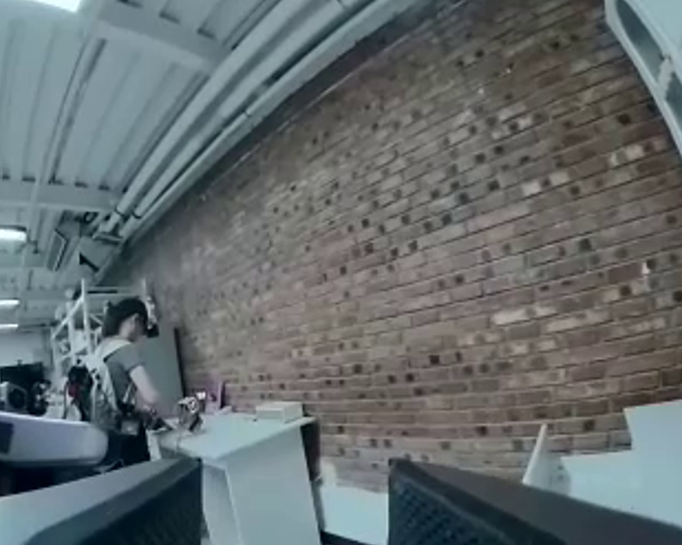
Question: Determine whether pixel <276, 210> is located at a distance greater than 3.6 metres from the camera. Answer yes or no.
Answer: no

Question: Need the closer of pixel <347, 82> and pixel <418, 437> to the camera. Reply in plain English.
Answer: Comparing pixel <347, 82> and pixel <418, 437>, the smaller distance from the camera belongs to pixel <418, 437>.

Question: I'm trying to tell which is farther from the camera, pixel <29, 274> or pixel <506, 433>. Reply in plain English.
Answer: Ranking pixel <29, 274> and pixel <506, 433> by depth, the farther comes out as pixel <29, 274>.

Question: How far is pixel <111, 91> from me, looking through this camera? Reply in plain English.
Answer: The distance between the lens and pixel <111, 91> is 1.74 metres.

